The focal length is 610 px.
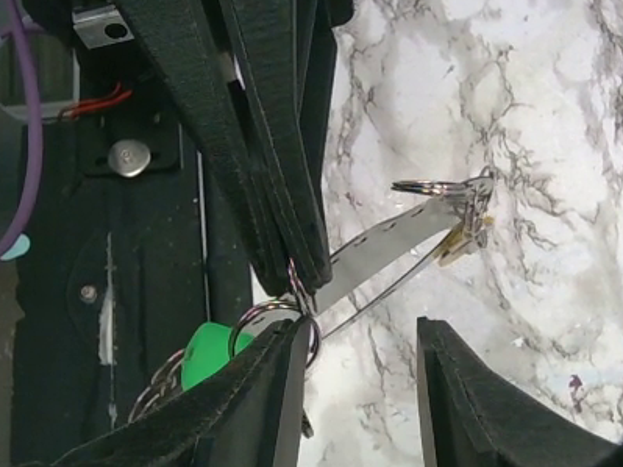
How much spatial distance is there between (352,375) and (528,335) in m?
0.124

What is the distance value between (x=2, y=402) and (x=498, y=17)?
45.9 centimetres

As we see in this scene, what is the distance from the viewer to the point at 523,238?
0.428 m

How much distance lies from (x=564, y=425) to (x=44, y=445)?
0.392 metres

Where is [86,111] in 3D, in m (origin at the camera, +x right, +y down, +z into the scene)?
(-0.164, -0.089, 0.473)

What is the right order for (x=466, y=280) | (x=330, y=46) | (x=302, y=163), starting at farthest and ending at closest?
(x=466, y=280), (x=330, y=46), (x=302, y=163)

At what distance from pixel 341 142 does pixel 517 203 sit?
13.8cm

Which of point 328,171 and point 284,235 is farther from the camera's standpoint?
point 328,171

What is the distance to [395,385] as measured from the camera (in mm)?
397

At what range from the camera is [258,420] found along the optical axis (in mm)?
103

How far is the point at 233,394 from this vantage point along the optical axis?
9.6 cm

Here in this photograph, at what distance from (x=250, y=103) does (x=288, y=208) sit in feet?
0.080

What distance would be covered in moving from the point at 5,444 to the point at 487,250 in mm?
338

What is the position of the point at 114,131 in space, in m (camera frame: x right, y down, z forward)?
(-0.142, -0.073, 0.465)

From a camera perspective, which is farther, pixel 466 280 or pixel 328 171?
pixel 328 171

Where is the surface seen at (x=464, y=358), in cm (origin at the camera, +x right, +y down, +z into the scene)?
(2.8, 2.2, 10.7)

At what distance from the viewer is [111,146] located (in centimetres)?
46.1

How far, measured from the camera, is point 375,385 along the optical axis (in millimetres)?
398

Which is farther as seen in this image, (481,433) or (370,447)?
(370,447)

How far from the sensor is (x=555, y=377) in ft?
1.287

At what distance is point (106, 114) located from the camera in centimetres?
47.1

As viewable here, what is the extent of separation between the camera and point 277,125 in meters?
0.134

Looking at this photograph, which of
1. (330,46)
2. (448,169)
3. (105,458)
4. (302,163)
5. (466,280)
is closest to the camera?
(105,458)
